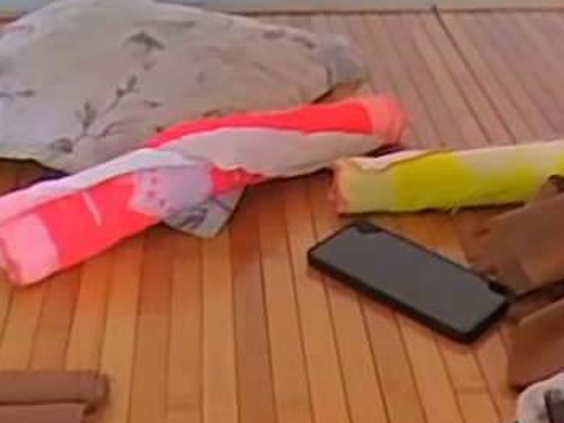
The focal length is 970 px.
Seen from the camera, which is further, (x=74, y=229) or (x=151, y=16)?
(x=151, y=16)

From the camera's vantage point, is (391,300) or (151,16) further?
(151,16)

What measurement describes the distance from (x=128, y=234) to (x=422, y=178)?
275 mm

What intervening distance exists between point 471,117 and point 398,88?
0.116 meters

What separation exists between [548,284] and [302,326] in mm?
198

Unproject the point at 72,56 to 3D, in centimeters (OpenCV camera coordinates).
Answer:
(-22.1, -16.3, 101.7)

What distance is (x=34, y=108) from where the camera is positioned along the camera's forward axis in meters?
0.961

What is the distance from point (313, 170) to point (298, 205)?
4.8 cm

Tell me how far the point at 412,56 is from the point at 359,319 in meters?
0.522

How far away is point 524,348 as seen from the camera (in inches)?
28.42

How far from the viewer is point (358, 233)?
88.6 cm

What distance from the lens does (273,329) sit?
77.5cm

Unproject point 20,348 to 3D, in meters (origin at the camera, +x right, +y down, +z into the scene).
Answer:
(-0.206, 0.107, 0.763)

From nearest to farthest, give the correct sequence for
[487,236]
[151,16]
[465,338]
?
1. [465,338]
2. [487,236]
3. [151,16]

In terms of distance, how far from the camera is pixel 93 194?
83.1 centimetres

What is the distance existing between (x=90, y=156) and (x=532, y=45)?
26.41 inches

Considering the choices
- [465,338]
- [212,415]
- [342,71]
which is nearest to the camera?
[212,415]

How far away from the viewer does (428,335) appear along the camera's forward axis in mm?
769

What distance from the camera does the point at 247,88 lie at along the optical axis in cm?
103.8

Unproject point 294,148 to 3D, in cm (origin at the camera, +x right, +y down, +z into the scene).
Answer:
(1.2, -6.1, 93.4)

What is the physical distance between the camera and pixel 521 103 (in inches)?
49.19

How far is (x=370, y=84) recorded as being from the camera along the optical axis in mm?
1228
